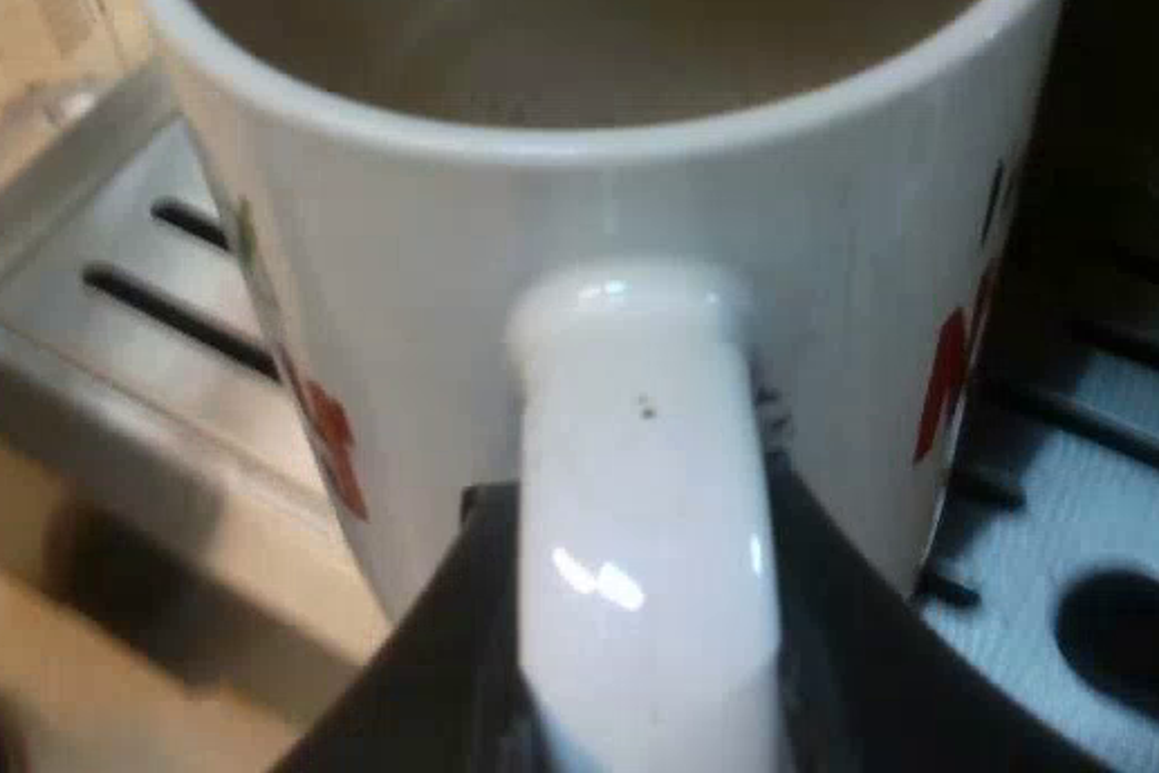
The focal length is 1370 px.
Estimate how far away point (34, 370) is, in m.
0.210
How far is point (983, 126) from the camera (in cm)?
11.3
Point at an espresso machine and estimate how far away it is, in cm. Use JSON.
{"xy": [1119, 610], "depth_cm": 18.0}
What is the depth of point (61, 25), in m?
0.290
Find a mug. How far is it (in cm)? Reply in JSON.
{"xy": [606, 34], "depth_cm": 17.6}
